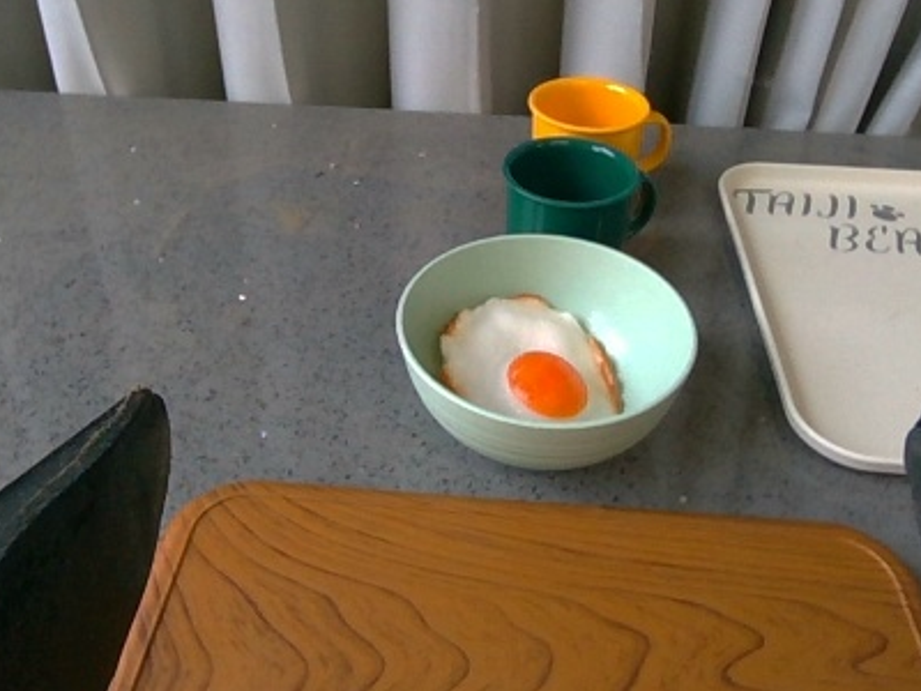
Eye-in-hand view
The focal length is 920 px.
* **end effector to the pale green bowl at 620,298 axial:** 289 mm
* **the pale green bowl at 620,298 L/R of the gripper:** right
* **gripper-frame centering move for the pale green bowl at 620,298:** right: 75 mm and down: 180 mm
